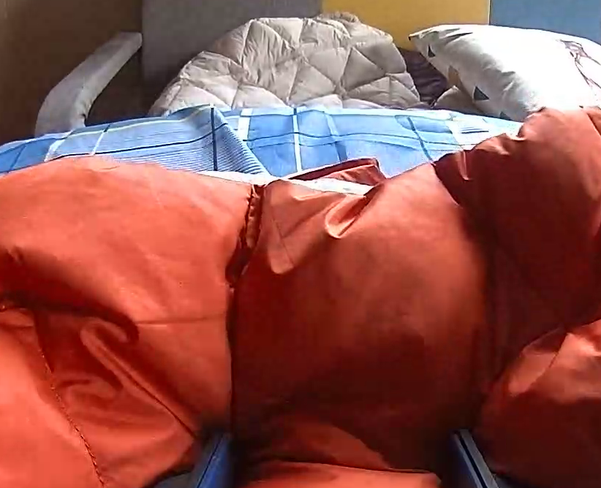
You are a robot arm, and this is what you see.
<question>I'd like to know which is nearer the camera: the surface at 461,145 or the surface at 433,467.</question>
<answer>The surface at 433,467.</answer>
<question>So how far away from us is the surface at 401,381 in this picture?</question>
<answer>Roughly 4.2 inches.</answer>
<question>Please report the distance between the lens and the surface at 257,441.</question>
<answer>Roughly 4.2 inches.</answer>
<question>Is the surface at 354,462 less than 9.4 inches from the camera?</question>
<answer>Yes.</answer>
<question>Work out how far the surface at 297,378 is from the camera's viewpoint.</question>
<answer>Roughly 4.2 inches.</answer>
<question>Tell me the distance from the viewpoint to the surface at 129,179.</question>
<answer>Roughly 4.4 inches.</answer>
<question>What is the Euclidean distance between the surface at 401,381 and the surface at 129,179?</question>
<answer>Roughly 3.4 inches.</answer>
